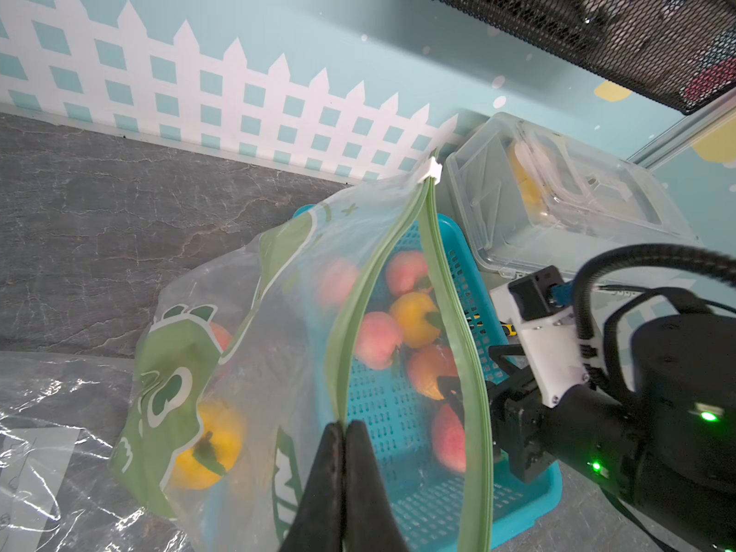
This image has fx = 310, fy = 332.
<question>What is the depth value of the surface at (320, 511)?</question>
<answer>around 0.064 metres</answer>
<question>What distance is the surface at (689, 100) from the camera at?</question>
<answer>around 0.382 metres</answer>
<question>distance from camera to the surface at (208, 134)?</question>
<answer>around 0.480 metres</answer>
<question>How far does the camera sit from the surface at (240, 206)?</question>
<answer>around 0.453 metres</answer>
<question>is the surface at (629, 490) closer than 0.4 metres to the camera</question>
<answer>yes</answer>
